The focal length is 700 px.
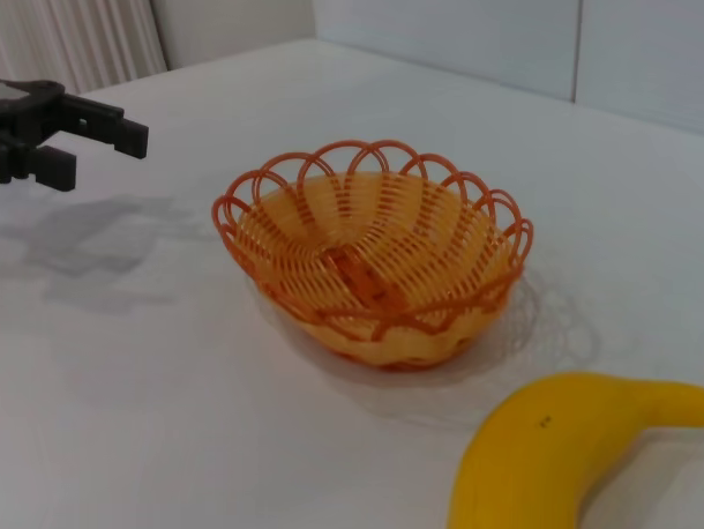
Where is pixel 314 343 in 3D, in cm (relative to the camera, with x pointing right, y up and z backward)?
(-1.7, -3.5, -30.7)

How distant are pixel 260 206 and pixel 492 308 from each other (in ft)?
0.504

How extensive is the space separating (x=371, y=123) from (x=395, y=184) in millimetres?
203

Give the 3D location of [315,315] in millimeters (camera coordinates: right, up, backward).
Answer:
(-14, -20, -267)

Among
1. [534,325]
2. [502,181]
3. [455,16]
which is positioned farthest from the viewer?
[455,16]

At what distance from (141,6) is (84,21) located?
13.6cm

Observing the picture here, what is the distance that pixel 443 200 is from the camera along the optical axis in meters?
0.346

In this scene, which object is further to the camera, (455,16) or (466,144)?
(455,16)

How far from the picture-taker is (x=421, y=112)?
1.860ft

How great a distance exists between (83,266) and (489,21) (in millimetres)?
385

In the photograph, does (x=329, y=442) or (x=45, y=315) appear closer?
(x=329, y=442)

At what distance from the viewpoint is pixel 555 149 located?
1.531 feet

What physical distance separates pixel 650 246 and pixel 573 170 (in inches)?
4.03

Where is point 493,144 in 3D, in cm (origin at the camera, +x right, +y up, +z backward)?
(9.9, 8.4, -48.9)

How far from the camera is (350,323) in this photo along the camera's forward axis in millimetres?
271

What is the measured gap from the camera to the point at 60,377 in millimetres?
309

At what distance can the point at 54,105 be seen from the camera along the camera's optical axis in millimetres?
380

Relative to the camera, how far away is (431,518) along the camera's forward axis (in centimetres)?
22.0

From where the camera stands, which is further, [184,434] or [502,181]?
[502,181]

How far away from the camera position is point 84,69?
1.661 metres

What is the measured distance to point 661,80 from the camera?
1.533 ft

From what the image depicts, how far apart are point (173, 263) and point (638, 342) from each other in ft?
0.788

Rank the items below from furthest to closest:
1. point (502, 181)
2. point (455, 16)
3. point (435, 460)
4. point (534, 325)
point (455, 16) > point (502, 181) > point (534, 325) > point (435, 460)
